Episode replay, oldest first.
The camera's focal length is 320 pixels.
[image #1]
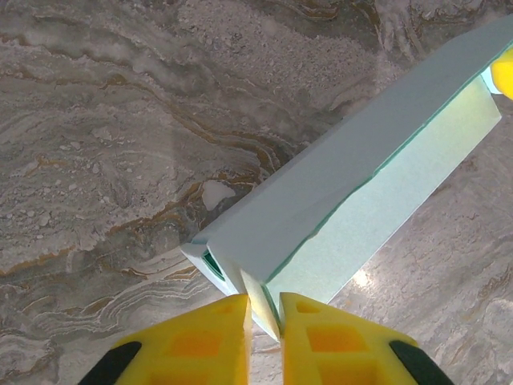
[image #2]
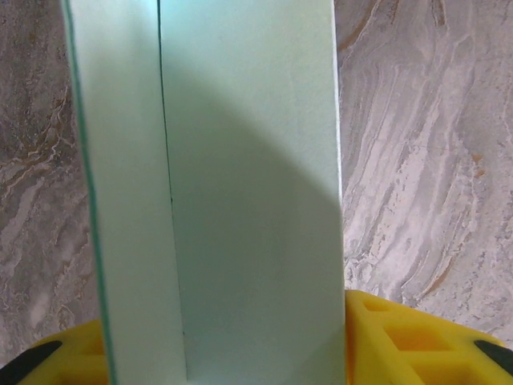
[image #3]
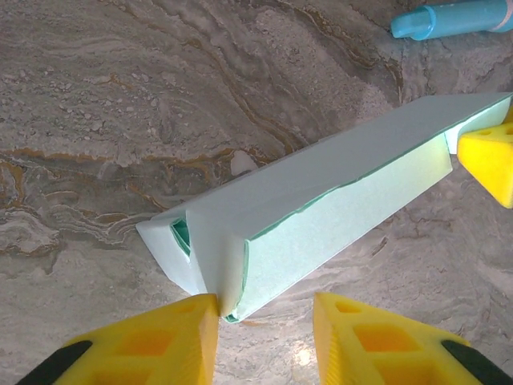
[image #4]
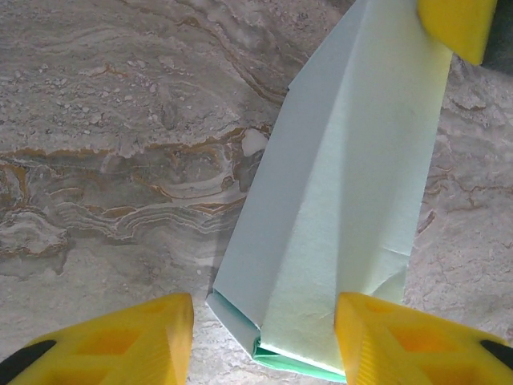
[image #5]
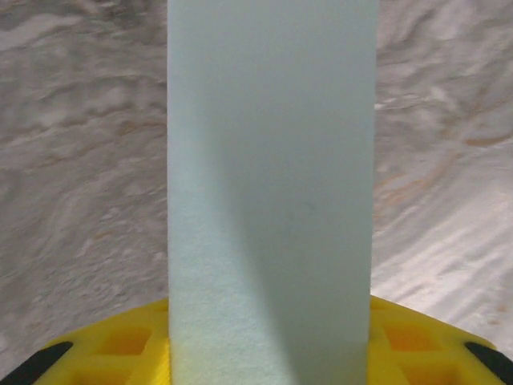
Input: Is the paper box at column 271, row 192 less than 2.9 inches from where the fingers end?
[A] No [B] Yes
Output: B
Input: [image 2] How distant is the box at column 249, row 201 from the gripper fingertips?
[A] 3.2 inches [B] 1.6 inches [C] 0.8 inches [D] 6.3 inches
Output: B
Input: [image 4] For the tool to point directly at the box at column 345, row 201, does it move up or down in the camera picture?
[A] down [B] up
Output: B
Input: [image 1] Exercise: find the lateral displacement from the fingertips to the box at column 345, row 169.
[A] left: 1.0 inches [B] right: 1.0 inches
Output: B
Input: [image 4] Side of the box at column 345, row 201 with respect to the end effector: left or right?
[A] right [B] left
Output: A
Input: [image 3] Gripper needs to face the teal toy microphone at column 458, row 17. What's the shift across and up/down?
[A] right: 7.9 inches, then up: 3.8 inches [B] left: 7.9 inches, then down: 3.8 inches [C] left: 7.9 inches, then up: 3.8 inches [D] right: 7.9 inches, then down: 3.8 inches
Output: A
